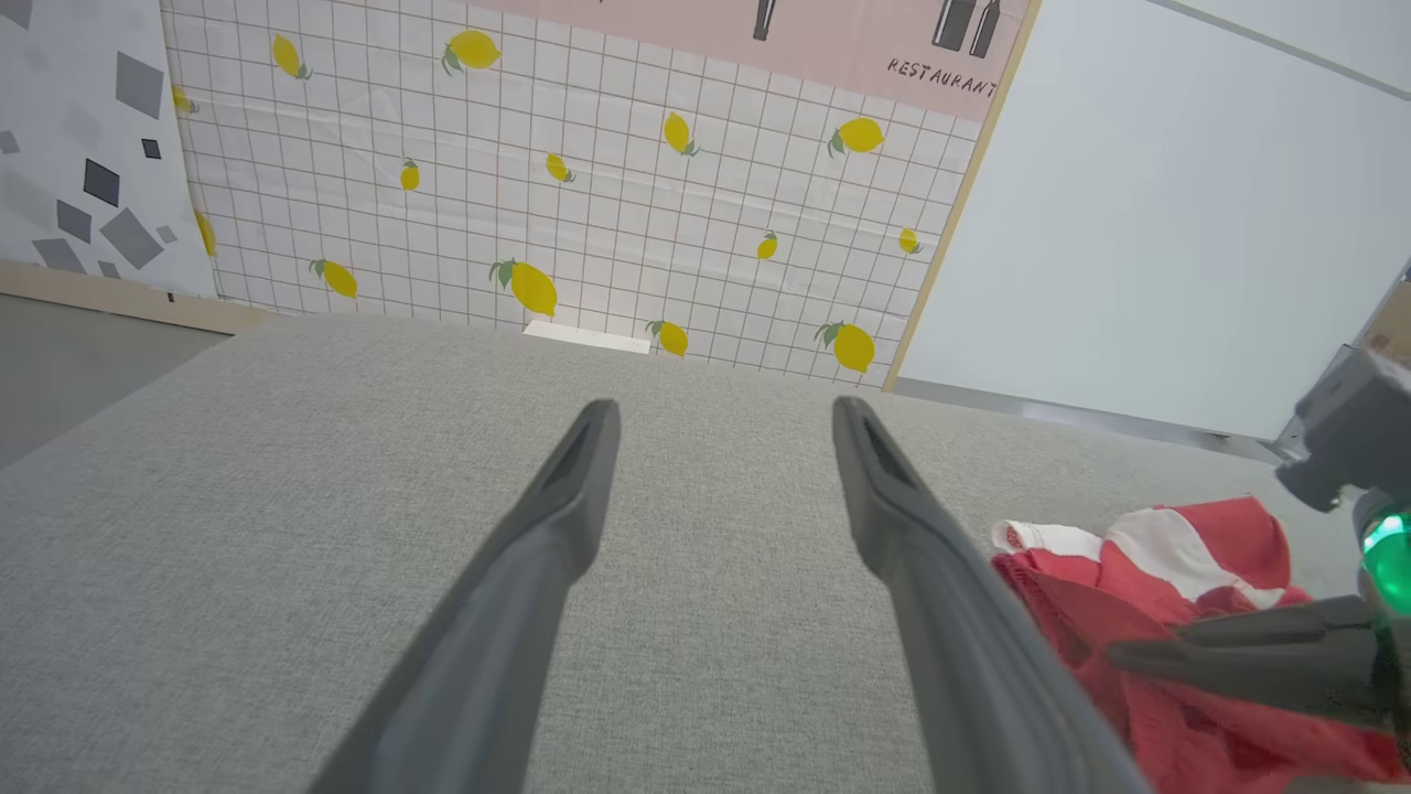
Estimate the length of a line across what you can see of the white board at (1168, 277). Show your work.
Actual size ≈ 75.2 cm
Edge pixels: (1116, 413), (1259, 44)
Size in pixels = √((1259 - 1116)² + (413 - 44)²) = 396 px
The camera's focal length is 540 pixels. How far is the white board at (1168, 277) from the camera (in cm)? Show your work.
Distance = focal length × actual size / size in pixels = 540 × 75.2 / 396 = 102.5 cm
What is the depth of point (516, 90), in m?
0.787
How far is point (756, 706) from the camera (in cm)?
20.9
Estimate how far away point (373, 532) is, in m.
0.246
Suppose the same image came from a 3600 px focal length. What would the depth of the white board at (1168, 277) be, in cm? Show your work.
Distance = focal length × actual size / size in pixels = 3600 × 75.2 / 396 = 683.6 cm
